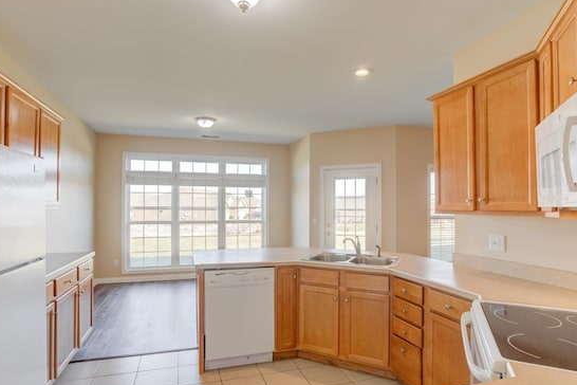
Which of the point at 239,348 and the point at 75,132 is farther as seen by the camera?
the point at 75,132

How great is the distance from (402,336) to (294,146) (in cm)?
459

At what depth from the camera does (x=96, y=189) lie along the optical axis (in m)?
5.70

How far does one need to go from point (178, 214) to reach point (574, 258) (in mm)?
5646

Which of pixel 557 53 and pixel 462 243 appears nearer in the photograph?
pixel 557 53

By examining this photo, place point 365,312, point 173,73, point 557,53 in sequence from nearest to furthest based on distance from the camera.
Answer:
point 557,53 < point 365,312 < point 173,73

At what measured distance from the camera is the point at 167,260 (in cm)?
605

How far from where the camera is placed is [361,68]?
9.98 feet

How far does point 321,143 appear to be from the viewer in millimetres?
5552

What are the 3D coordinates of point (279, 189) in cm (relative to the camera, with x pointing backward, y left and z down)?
(-668, 18, -5)

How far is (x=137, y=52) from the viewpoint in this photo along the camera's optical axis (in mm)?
2697

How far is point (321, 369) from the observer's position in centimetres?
273

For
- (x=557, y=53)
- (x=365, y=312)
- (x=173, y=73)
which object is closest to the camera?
(x=557, y=53)

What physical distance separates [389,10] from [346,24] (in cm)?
30

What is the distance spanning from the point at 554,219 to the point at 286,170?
5.07 m

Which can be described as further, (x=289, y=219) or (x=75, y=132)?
(x=289, y=219)

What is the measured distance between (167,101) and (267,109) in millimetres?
1224

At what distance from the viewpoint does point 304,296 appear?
2.86 meters

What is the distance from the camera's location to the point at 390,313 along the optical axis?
2.52 m

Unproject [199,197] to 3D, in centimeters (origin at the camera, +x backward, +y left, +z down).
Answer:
(-628, 170, 10)

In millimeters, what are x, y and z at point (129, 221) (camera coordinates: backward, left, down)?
(-5894, 2840, 525)

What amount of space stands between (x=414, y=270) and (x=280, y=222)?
14.3 feet

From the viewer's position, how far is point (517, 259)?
218 centimetres
